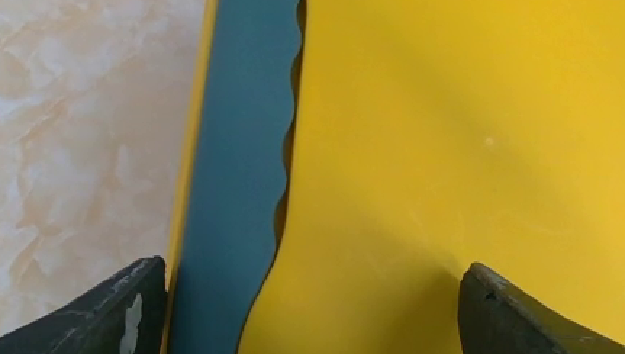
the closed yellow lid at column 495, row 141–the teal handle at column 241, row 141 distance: 6.6 centimetres
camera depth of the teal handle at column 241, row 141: 15.2 centimetres
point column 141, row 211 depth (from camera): 29.7 centimetres
